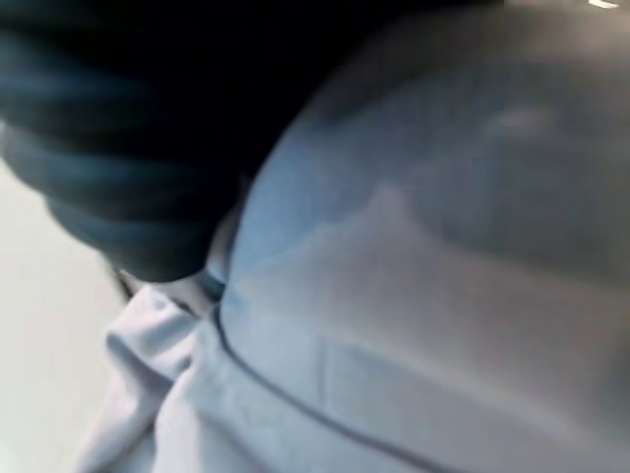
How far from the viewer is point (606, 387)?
0.100 meters
